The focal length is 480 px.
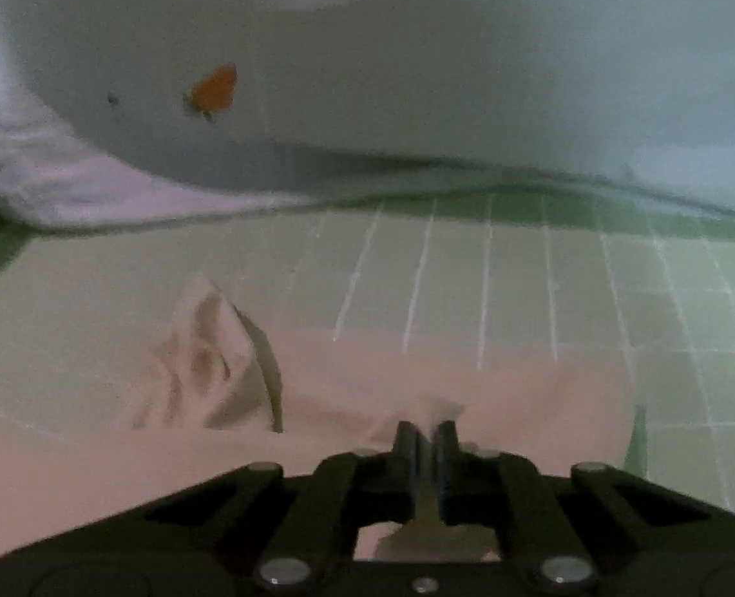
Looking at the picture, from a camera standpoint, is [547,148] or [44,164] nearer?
[547,148]

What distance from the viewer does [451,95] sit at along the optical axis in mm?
260

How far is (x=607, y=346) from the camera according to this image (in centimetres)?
22.1

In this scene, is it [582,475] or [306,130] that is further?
[306,130]

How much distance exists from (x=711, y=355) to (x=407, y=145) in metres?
0.226

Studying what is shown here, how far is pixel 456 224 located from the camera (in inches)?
12.33

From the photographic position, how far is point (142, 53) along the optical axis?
0.278m

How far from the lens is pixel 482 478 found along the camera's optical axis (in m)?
0.088

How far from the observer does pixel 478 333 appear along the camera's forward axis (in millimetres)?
243

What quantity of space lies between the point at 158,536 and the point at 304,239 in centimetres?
27.8

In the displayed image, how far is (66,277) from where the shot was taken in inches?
14.10

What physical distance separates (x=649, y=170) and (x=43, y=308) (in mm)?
464

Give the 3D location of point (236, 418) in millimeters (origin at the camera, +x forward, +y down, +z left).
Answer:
(199, 52, 58)

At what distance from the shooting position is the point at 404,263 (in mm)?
292

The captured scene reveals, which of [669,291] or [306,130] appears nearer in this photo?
[669,291]

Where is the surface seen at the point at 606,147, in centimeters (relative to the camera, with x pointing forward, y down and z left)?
(25.9, -9.5, -14.5)

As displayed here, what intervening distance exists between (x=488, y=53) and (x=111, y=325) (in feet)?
0.959

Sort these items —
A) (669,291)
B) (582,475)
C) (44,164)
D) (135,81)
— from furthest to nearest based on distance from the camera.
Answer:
(44,164)
(135,81)
(669,291)
(582,475)

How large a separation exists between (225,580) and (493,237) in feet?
0.902

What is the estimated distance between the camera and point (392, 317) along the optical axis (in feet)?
0.858

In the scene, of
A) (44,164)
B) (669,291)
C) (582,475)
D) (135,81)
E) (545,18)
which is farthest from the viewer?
(44,164)

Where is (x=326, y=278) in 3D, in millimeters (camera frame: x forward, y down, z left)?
(294, -12, 25)

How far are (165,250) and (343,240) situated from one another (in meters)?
0.146
